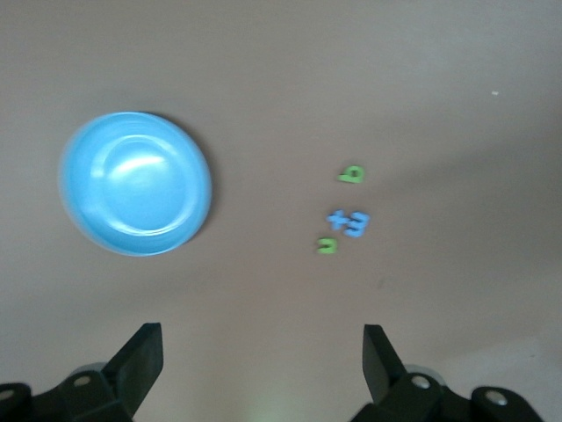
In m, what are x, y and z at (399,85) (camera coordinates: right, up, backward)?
(0.160, 0.178, -0.467)

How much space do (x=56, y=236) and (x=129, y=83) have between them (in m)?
0.25

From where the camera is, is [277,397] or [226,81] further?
[277,397]

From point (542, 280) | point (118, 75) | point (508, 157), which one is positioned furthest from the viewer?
point (542, 280)

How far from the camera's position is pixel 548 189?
0.51 meters

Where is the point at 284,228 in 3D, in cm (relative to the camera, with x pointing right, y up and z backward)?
(0.2, -2.0, -51.2)

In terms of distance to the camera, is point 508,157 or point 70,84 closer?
point 70,84

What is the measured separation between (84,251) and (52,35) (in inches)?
11.76

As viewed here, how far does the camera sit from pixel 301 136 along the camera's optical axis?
0.48 metres

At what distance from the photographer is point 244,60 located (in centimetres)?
45.4

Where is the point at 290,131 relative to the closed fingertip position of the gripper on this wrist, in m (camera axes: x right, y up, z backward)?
(0.019, 0.179, -0.314)

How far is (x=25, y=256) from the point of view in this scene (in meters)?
0.51

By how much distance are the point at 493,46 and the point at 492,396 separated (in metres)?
0.51

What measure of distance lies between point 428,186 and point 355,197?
0.11 metres

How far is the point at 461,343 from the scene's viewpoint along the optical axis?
0.57 m

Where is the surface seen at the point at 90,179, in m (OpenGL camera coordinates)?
(-0.273, 0.049, -0.479)

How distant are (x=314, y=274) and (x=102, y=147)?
359 millimetres

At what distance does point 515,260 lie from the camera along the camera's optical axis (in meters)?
0.54

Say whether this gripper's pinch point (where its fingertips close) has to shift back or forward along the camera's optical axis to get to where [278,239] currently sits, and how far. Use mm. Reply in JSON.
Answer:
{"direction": "forward", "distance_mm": 352}

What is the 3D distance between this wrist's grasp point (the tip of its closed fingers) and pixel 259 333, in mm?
412

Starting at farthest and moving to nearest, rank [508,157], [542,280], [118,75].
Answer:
[542,280] > [508,157] > [118,75]

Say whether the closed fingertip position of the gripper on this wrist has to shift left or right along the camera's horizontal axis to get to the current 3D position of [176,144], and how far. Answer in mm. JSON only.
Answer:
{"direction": "left", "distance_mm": 138}

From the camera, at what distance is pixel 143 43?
0.45 m

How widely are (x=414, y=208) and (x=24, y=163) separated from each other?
1.871 ft

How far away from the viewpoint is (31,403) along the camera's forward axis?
0.328 feet

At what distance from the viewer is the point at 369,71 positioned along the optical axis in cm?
46.2

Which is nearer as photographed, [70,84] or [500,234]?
[70,84]
